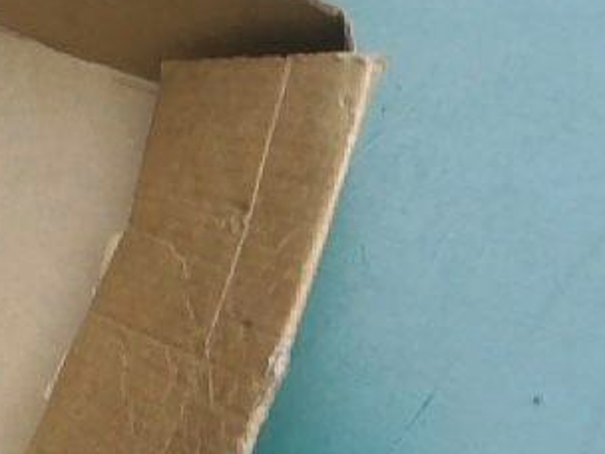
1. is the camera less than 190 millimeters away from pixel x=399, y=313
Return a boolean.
False
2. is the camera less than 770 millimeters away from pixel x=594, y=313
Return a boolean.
True
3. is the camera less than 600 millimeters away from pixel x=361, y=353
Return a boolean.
True
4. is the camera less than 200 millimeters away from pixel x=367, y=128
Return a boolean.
False
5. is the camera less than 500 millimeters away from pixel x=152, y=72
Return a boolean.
True
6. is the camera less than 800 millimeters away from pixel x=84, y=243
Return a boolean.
True
